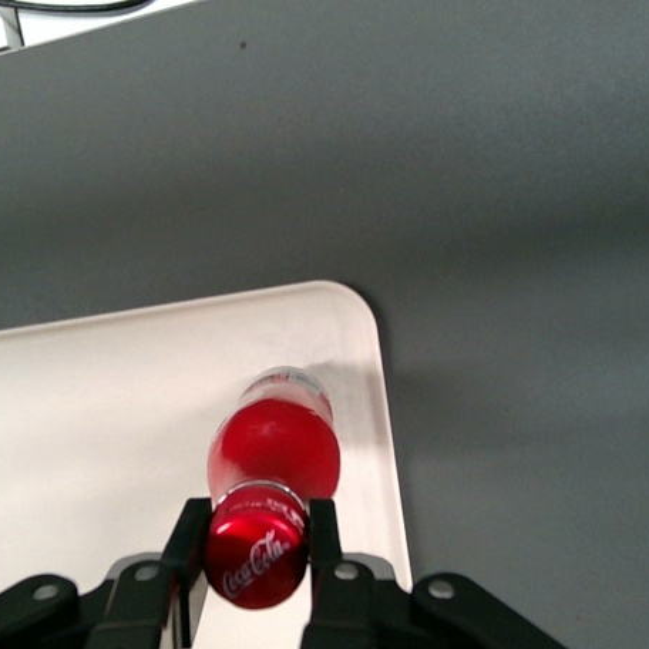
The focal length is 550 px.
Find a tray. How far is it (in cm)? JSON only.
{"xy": [10, 456], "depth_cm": 37.3}
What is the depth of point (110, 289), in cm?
35.6
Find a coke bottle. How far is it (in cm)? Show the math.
Position in the image: (275, 451)
Opposite edges: (210, 486), (335, 490)
Span in the image = √((335 − 210)² + (490 − 486)²) = 125 px
Real span ≈ 4.4 cm
Depth = focal length × real span / span in the image = 550 × 4.4 / 125 = 19.4 cm
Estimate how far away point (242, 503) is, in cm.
13.7
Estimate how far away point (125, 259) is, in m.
0.354
